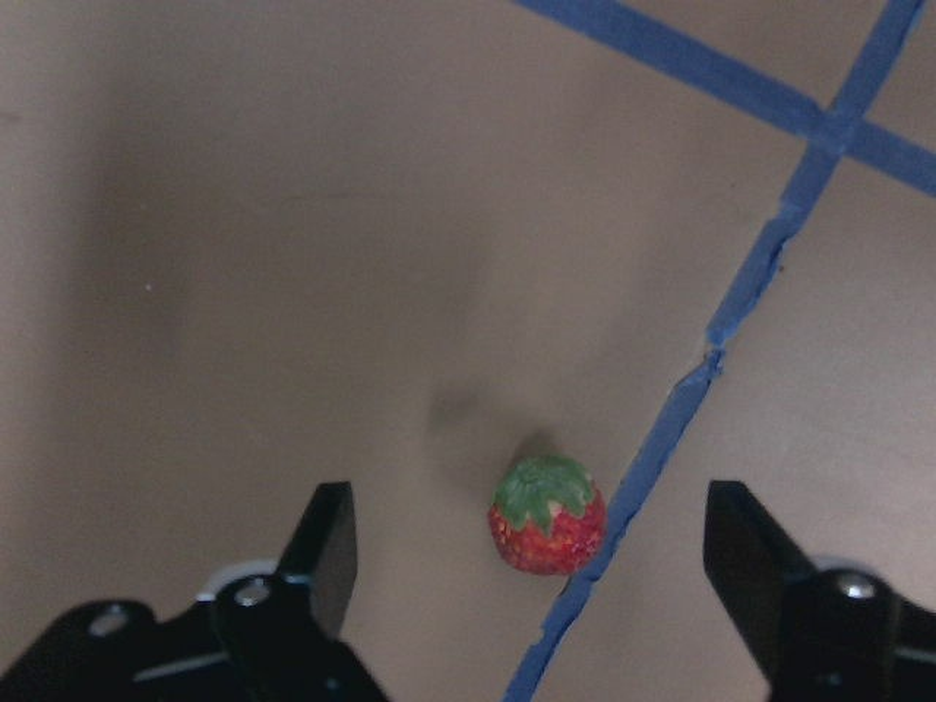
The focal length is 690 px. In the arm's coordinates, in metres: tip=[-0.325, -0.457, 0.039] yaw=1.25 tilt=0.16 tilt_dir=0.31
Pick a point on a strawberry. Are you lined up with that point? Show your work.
Strawberry: at (547, 515)
Going straight down, the gripper lands at: (515, 460)
Offset right in the picture ≈ 0.006 m
Offset up in the picture ≈ -0.009 m
Picture right, in the arm's axes = (cos(yaw), sin(yaw)) = (cos(1.25), sin(1.25)) = (0.315, 0.949)
Picture up, in the arm's axes = (-sin(yaw), cos(yaw)) = (-0.949, 0.315)
Move = offset right × picture right + offset up × picture up = 0.006 × (0.315, 0.949) + (-0.009) × (-0.949, 0.315) = (0.010, 0.003) m
New position = tip + move = (-0.325, -0.457) + (0.010, 0.003) = (-0.315, -0.454) m
Distance to move = √(0.010² + 0.003²) = 0.010 m
Lined up (within 0.02 m)? 0.010 < 0.02, so yes
